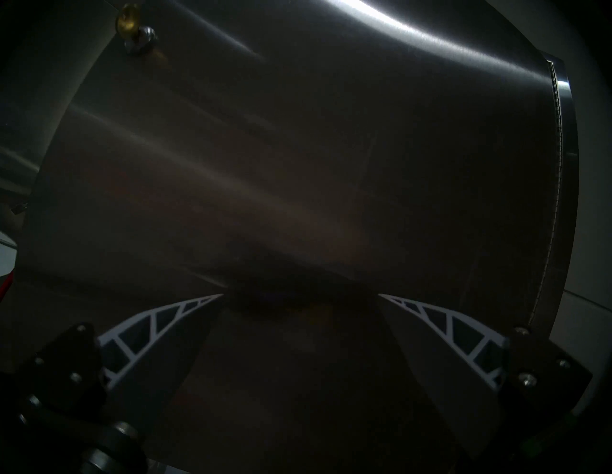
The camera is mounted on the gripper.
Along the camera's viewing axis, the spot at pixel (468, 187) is 17.8 cm out.
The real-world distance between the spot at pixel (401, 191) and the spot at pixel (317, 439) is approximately 21.1 cm.
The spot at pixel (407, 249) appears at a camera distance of 17.4 cm.
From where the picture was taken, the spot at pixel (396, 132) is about 18.0 cm away.
